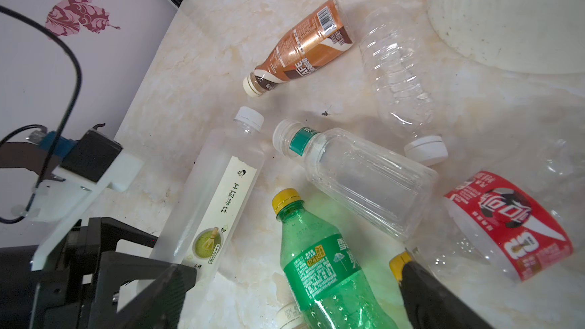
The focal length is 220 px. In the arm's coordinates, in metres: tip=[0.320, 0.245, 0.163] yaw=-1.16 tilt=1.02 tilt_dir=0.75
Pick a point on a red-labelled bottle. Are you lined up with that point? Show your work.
Red-labelled bottle: pixel (507, 224)
Spot straight below the gripper: (350, 271)
Gap right in the picture ≈ 0.099 m
Gap up in the picture ≈ 0.022 m
Picture right, in the arm's axes = (cos(yaw), sin(yaw)) = (cos(-1.16), sin(-1.16)) = (0.399, -0.917)
Picture up, in the arm's axes = (-sin(yaw), cos(yaw)) = (0.917, 0.399)
Move = gap right × picture right + gap up × picture up = 0.099 × (0.399, -0.917) + 0.022 × (0.917, 0.399) = (0.060, -0.082) m
Target = tip + move = (0.320, 0.245) + (0.060, -0.082) = (0.380, 0.163) m
Length of the move = √(0.060² + (-0.082)²) = 0.102 m
Lined up (within 0.02 m)? 0.102 ≥ 0.02, so no
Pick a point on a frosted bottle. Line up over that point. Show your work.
Frosted bottle: pixel (206, 200)
Spot straight below the gripper: (350, 271)
Gap right in the picture ≈ -0.117 m
Gap up in the picture ≈ 0.056 m
Picture right, in the arm's axes = (cos(yaw), sin(yaw)) = (cos(-1.16), sin(-1.16)) = (0.399, -0.917)
Picture up, in the arm's axes = (-sin(yaw), cos(yaw)) = (0.917, 0.399)
Move = gap right × picture right + gap up × picture up = -0.117 × (0.399, -0.917) + 0.056 × (0.917, 0.399) = (0.005, 0.130) m
Target = tip + move = (0.320, 0.245) + (0.005, 0.130) = (0.325, 0.375) m
Length of the move = √(0.005² + 0.130²) = 0.130 m
Already lined up (within 0.02 m)? 0.130 ≥ 0.02, so no
